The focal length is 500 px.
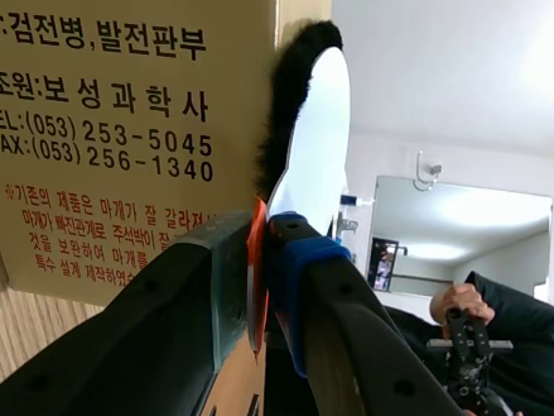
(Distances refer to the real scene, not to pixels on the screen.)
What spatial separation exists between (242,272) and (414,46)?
5.907 feet

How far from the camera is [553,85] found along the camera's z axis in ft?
5.773

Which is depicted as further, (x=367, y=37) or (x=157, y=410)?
(x=367, y=37)

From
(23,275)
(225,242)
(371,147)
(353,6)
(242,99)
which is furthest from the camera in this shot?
(371,147)

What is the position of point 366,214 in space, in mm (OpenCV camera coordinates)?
(453, 32, 2475)

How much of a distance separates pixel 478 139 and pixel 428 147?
0.254m

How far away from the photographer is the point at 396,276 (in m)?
2.773

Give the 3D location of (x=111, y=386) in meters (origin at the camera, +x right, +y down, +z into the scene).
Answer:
(-0.023, 0.025, 0.070)

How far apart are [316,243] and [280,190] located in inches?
1.44

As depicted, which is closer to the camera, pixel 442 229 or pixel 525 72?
pixel 525 72

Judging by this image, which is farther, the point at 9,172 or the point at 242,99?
the point at 9,172

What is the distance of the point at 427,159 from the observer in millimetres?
2468

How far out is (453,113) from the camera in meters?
2.139

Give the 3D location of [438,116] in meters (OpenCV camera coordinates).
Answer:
(0.730, -0.410, 2.193)

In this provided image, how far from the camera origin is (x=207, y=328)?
98mm

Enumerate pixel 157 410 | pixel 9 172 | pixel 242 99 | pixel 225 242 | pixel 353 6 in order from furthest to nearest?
pixel 353 6 > pixel 9 172 > pixel 242 99 > pixel 225 242 > pixel 157 410

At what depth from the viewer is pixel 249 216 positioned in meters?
0.119

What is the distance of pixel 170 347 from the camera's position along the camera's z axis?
0.084m

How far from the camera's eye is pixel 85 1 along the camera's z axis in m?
0.127

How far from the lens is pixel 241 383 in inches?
25.96

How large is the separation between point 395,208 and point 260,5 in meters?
2.584

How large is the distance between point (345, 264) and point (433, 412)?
0.040m

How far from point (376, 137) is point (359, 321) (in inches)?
99.97
